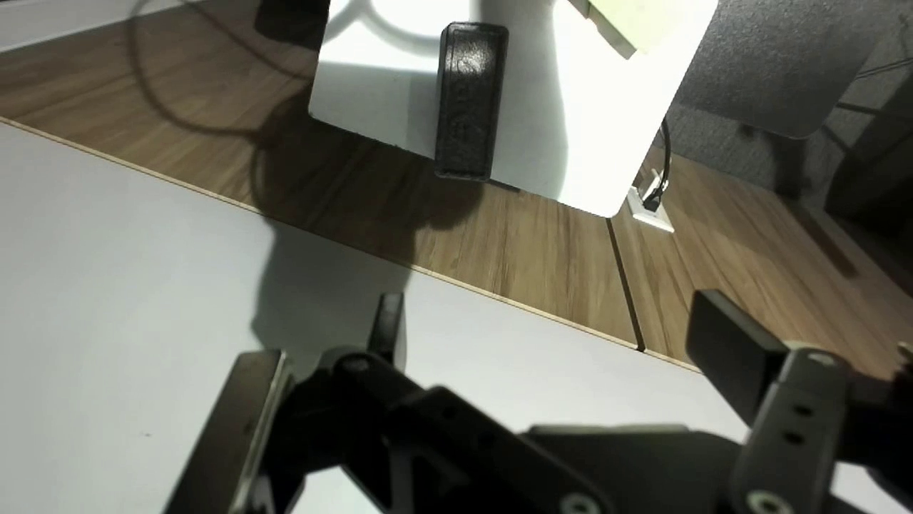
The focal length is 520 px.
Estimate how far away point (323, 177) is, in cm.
74.5
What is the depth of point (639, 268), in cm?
80.4
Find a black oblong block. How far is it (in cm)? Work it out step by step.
Location: (473, 41)
Edges: (438, 97), (499, 103)
Span in pixels = √((499 − 438)² + (103 − 97)²) = 61 px
True span ≈ 5.3 cm
Distance = focal length × true span / span in pixels = 520 × 5.3 / 61 = 45.2 cm
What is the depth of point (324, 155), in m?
0.79
